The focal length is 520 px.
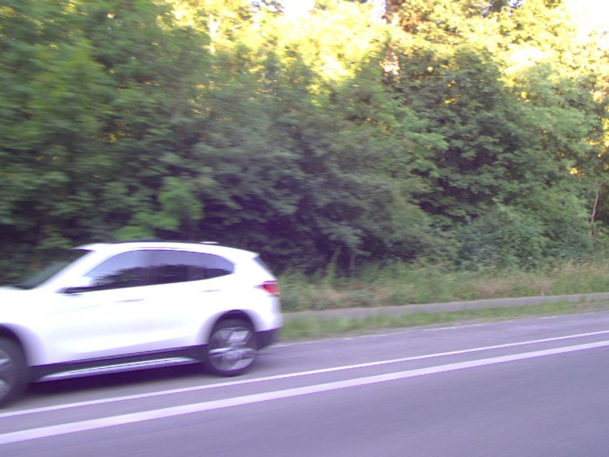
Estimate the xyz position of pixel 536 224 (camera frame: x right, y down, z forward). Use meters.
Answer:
(9.29, -0.16, 21.92)

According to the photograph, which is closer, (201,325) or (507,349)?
(201,325)

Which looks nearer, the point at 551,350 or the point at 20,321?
the point at 20,321

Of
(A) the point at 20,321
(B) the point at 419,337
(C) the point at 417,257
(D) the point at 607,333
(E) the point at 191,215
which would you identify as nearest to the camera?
(A) the point at 20,321

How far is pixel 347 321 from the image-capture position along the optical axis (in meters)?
11.0

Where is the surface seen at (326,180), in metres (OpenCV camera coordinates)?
(0.62, -1.38, 15.58)

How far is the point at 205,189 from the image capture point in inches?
470

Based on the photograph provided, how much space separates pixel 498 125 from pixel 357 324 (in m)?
14.6

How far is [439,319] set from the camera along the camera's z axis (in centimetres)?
1184

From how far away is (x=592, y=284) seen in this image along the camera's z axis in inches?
882

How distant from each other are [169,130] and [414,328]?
306 inches

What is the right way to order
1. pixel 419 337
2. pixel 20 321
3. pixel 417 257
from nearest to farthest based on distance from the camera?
1. pixel 20 321
2. pixel 419 337
3. pixel 417 257

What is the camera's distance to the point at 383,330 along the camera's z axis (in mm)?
9739

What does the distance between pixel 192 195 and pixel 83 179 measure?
328 cm

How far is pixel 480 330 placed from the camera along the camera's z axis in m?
9.93

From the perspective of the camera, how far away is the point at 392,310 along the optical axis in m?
12.5

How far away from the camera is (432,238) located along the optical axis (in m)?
19.3

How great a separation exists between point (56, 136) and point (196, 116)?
3494mm

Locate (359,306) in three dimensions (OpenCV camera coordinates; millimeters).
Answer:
(1253, 1734, 12211)

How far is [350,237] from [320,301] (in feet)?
6.57

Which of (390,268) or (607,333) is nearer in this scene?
(607,333)

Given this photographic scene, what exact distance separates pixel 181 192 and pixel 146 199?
5.41 feet

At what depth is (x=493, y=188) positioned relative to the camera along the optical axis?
81.2 feet
